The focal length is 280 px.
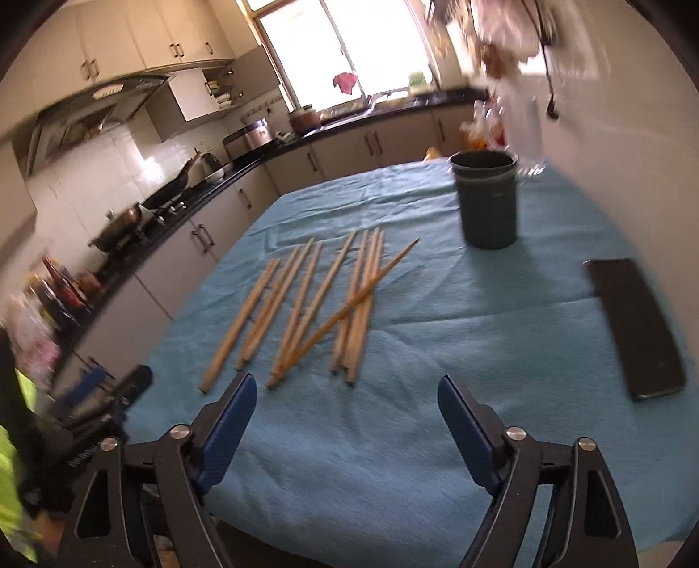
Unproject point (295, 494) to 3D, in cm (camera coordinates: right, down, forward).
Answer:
(-3.8, 14.7, 14.9)

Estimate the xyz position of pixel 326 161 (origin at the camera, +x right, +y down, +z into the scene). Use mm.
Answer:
(-134, -746, 1550)

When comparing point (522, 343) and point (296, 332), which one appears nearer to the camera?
point (522, 343)

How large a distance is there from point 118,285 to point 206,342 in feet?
2.537

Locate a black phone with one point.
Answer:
(633, 324)

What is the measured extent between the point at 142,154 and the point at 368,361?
6.329ft

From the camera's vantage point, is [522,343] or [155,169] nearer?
[522,343]

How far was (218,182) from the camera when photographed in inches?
55.31

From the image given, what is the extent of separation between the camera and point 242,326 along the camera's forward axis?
12.92 inches

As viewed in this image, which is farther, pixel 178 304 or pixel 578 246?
pixel 178 304

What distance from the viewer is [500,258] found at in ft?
0.893

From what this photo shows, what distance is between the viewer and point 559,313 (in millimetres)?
191

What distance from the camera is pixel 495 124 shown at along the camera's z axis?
38.09 inches

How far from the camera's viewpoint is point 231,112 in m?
1.866

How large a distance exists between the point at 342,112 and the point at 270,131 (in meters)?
0.559

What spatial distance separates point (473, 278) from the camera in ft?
0.862

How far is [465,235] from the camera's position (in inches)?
12.01

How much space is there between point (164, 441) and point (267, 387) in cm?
18.5
